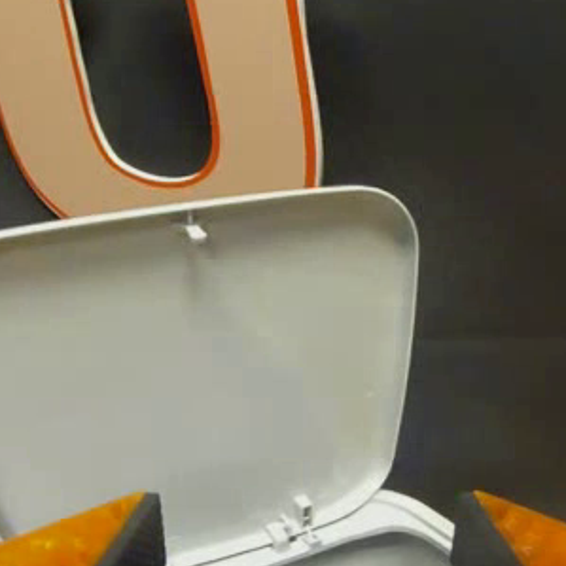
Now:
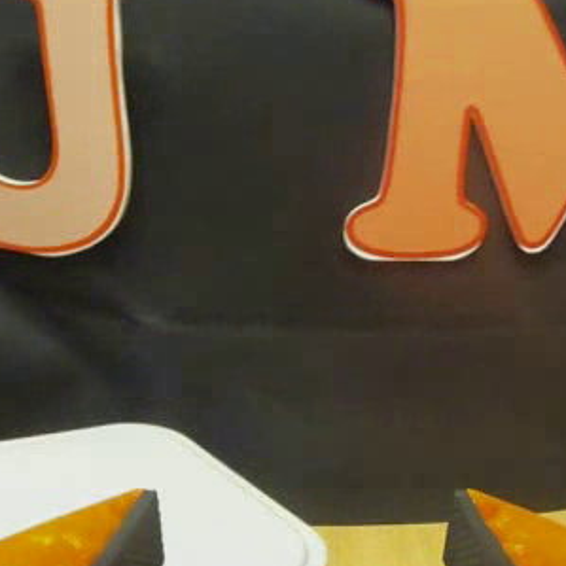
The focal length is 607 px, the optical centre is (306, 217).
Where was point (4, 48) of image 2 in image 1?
[130, 11]
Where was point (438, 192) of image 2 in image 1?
out of view
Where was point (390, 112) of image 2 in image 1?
out of view
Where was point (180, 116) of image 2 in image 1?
[383, 84]
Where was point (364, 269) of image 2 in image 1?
out of view
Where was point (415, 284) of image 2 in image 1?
out of view
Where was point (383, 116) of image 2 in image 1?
out of view
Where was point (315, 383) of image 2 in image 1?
[538, 399]
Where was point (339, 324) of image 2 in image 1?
out of view
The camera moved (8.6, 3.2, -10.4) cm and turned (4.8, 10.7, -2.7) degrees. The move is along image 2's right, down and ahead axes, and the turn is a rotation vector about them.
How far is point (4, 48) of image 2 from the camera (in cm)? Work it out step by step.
Match in image 1: (130, 11)
Lens distortion: too large to triangulate
Estimated depth ≈ 47.7 cm
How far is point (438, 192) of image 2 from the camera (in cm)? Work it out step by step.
Match in image 1: out of view, so can't triangulate
Estimated depth ≈ 50.8 cm
